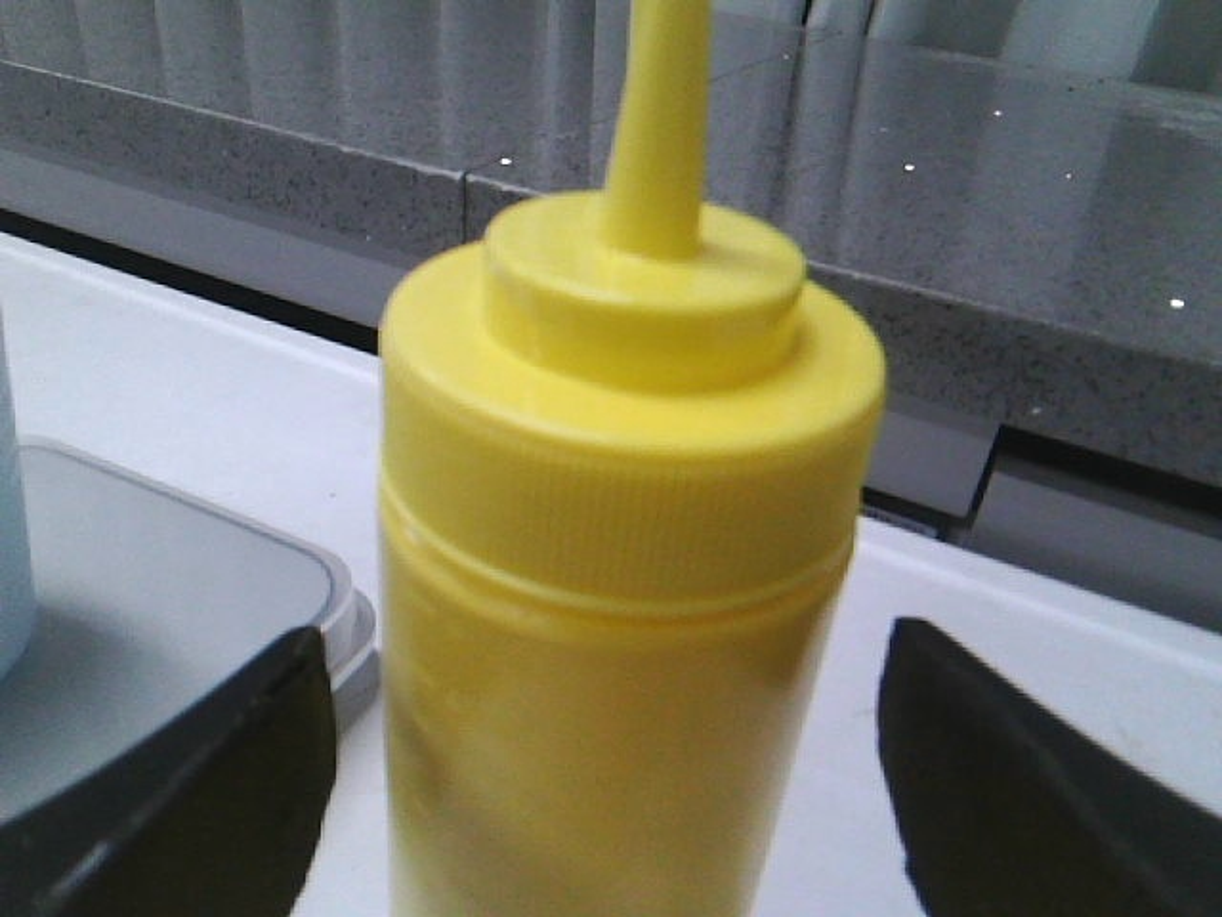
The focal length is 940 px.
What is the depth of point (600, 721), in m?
0.104
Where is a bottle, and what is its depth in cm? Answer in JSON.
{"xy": [634, 411], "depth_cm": 9.4}
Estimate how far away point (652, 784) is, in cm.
11.1
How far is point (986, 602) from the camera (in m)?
0.335
